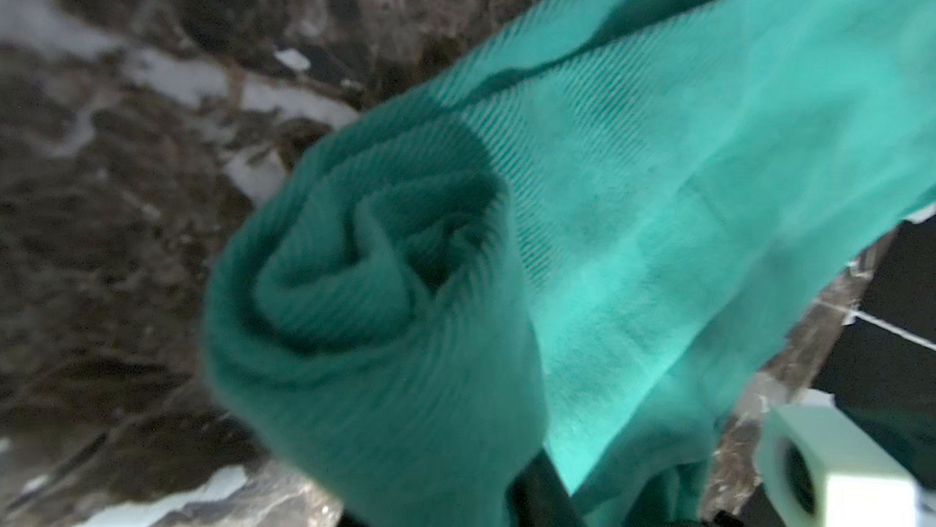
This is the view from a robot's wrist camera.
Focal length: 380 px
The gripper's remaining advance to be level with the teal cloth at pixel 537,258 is 23 mm.
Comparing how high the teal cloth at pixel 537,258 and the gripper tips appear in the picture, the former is higher.
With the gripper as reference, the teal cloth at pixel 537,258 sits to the right.
